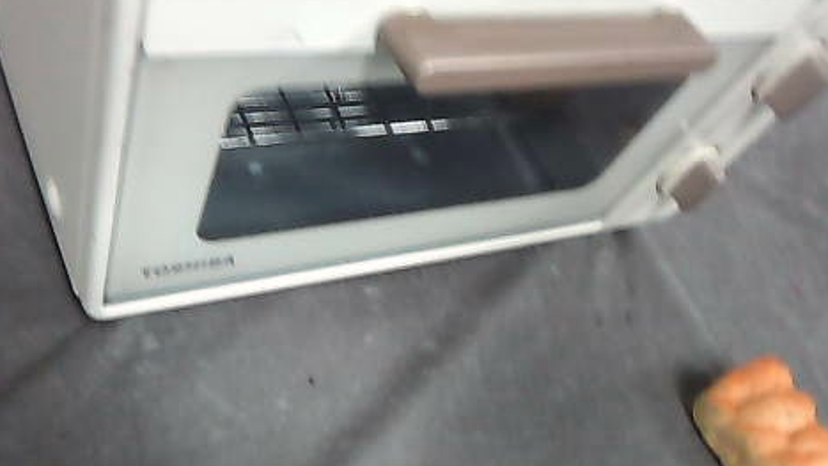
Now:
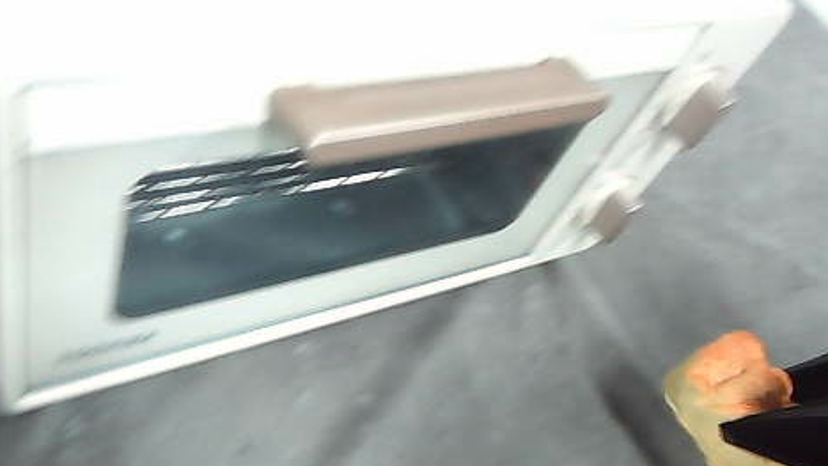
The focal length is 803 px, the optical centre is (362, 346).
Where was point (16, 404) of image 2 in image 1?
[103, 311]
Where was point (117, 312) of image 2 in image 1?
[201, 233]
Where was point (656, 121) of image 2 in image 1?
[754, 89]
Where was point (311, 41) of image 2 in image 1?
out of view
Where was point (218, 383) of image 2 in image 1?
[288, 315]
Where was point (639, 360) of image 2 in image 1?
[703, 336]
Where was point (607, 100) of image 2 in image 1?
[714, 56]
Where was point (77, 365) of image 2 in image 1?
[159, 281]
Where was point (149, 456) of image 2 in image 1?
[218, 378]
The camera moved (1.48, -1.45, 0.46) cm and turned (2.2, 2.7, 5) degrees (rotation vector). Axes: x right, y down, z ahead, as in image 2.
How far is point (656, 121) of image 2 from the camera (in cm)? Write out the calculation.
Same point in image 1: (754, 89)
Lens distortion: small
With the camera's turn undone = (754, 89) rotated by (-2.2, -2.7, -5) degrees = (682, 97)
Shift in x = 682 − 656 = 26 px
Pixels from centre = 682 − 362 = 320 px
Depth = (focal length × move right − pixels from centre × move ahead) ÷ shift = (803 × 1.48 − 320 × 0.46) ÷ 26 = (1188.44 − 147.2) ÷ 26 = 1041.24 ÷ 26 = 40.0 cm
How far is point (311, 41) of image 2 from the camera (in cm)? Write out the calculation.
Same point in image 1: out of view, so can't triangulate
Estimated depth ≈ 24.6 cm
